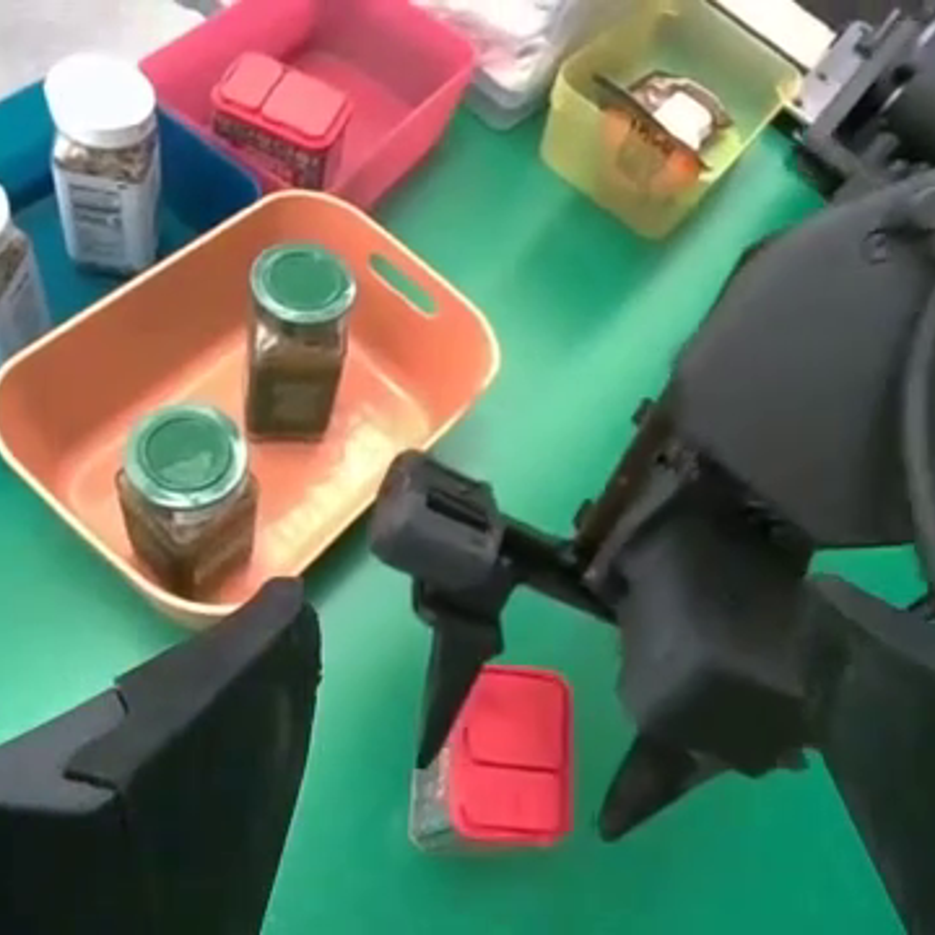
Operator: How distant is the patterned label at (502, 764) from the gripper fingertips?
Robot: 22.6 cm
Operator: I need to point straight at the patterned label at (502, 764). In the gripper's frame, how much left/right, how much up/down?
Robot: 0.1 cm left; 15.5 cm down
